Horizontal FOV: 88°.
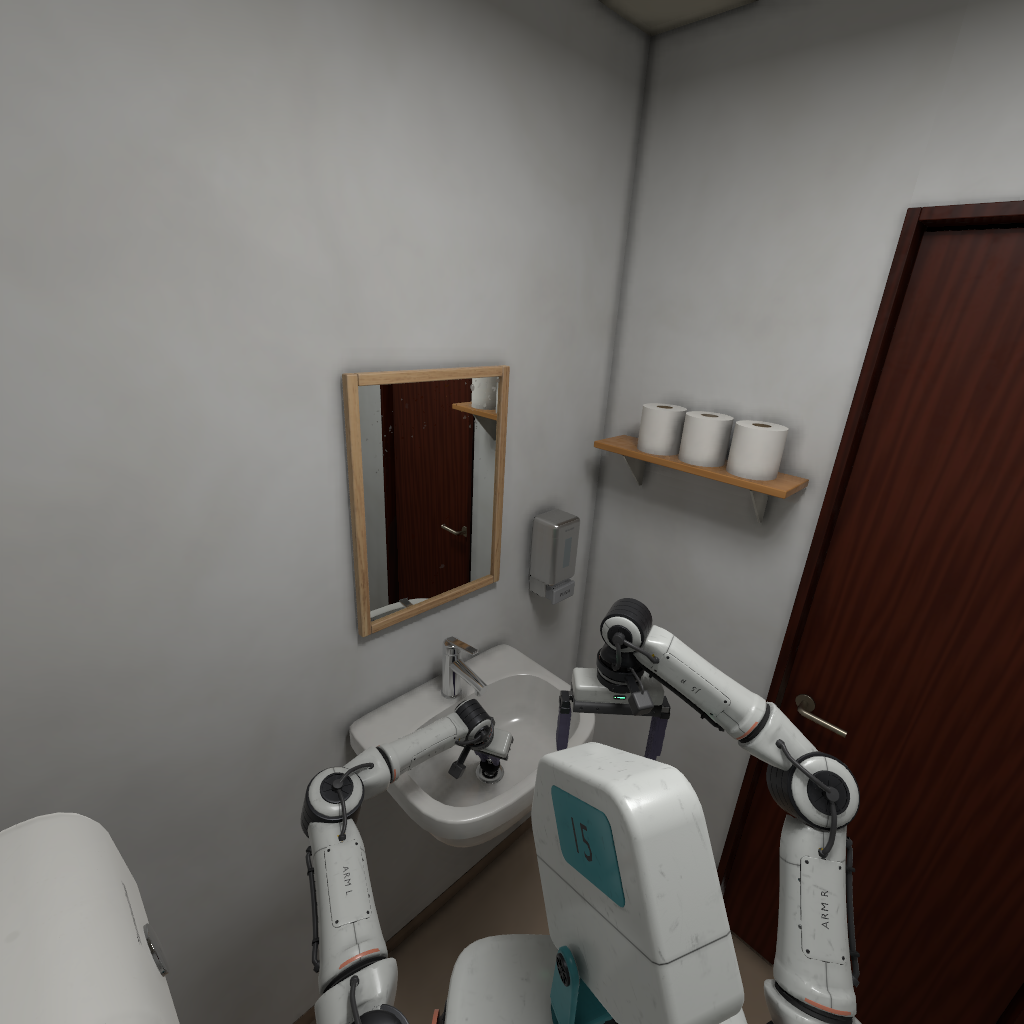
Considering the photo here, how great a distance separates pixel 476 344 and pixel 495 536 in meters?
0.466

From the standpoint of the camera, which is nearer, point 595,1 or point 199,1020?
point 595,1

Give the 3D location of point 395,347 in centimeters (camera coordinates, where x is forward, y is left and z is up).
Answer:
(99.9, 22.1, 31.2)

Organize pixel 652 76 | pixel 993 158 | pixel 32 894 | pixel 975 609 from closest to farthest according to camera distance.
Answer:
pixel 32 894, pixel 993 158, pixel 975 609, pixel 652 76

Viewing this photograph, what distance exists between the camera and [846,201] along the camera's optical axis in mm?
1025

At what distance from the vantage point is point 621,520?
158.3 cm

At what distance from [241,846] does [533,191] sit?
150.1 cm

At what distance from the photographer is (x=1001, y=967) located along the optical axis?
1158 millimetres

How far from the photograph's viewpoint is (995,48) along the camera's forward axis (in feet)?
2.771

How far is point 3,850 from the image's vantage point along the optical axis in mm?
475

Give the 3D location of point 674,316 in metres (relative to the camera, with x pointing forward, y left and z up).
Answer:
(1.324, -0.408, 0.491)

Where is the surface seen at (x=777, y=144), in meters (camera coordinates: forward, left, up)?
(1.086, -0.547, 0.757)

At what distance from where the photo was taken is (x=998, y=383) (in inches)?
37.61

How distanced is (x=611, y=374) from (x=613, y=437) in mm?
185

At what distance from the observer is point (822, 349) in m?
1.109

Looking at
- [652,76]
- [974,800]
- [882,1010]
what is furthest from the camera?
[882,1010]

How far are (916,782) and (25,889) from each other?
5.106 feet

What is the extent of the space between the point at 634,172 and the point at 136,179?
1099mm

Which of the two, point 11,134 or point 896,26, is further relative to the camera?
point 896,26

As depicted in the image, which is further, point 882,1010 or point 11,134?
point 882,1010

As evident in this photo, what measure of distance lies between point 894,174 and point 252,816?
176.3cm

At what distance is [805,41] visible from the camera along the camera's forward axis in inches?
39.99

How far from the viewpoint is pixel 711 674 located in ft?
2.287
